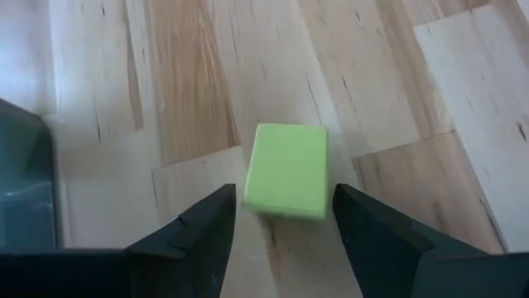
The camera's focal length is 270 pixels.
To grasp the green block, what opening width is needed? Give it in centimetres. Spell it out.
Three centimetres.
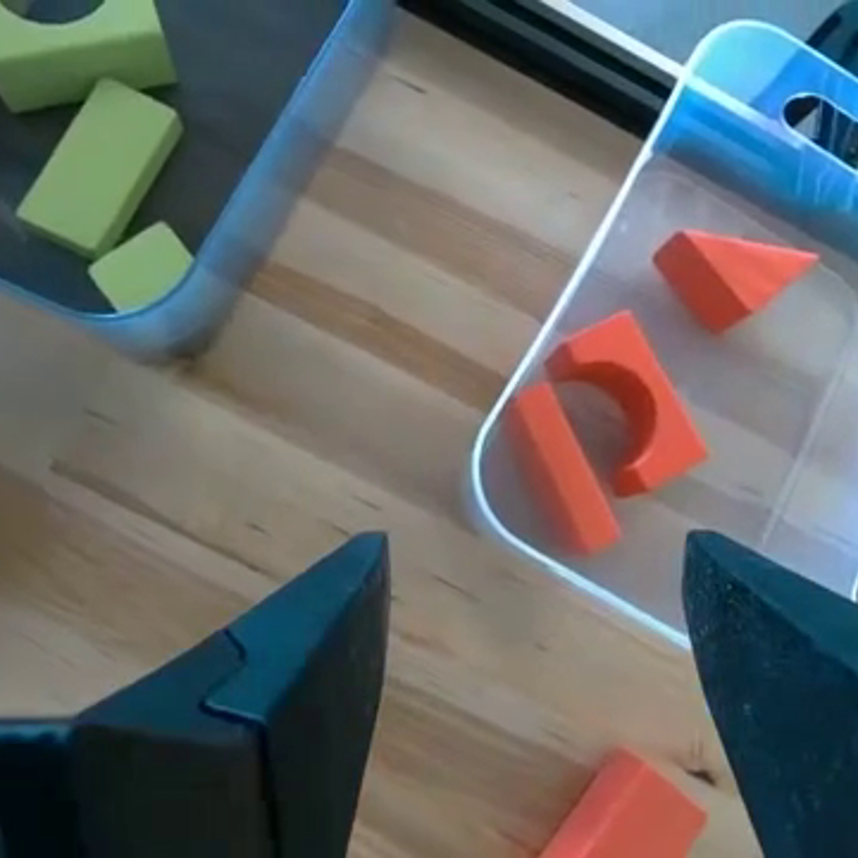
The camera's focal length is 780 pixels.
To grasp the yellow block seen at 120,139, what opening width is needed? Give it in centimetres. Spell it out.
Three centimetres.
